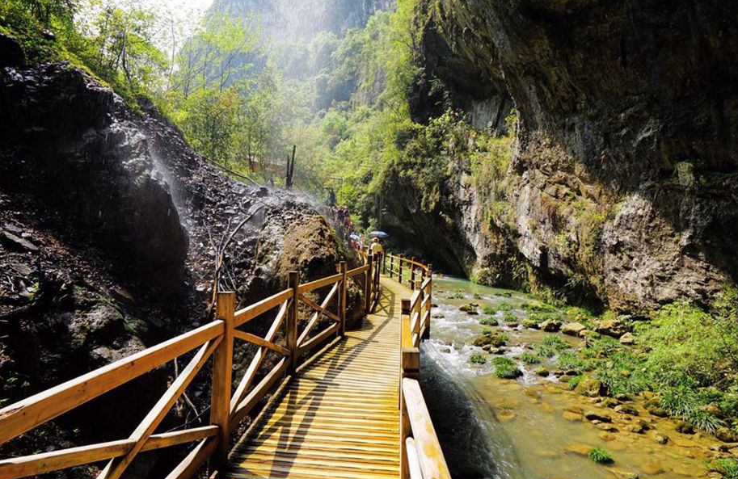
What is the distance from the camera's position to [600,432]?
655 centimetres

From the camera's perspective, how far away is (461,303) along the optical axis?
1583 cm

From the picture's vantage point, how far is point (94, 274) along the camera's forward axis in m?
5.54

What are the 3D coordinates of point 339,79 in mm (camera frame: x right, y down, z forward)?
(-5980, -32576, 74672)

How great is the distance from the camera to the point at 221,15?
24277 mm

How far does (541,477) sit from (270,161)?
1096 inches

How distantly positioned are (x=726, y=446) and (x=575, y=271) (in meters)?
8.56

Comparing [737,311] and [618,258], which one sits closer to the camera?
[737,311]

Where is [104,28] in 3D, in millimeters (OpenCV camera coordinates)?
(-8769, -6998, 11984)

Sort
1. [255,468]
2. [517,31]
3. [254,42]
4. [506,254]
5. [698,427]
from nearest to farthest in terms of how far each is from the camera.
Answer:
[255,468] < [698,427] < [517,31] < [506,254] < [254,42]

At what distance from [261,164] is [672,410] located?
26.2 meters

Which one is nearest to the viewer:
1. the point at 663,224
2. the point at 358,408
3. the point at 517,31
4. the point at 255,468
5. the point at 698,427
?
the point at 255,468

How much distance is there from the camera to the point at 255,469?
3.14 metres

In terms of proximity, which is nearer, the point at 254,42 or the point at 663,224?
the point at 663,224

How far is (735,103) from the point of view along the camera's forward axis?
8916 mm

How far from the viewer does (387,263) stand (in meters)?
27.5

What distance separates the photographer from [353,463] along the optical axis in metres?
3.33

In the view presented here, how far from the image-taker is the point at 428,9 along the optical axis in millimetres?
23809

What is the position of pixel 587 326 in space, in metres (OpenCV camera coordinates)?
(6.91, 2.76, 11.91)

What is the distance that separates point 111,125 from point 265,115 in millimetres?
20736

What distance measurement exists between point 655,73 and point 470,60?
12.2 m

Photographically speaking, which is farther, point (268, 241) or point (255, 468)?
point (268, 241)

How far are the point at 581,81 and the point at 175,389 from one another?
14669 mm
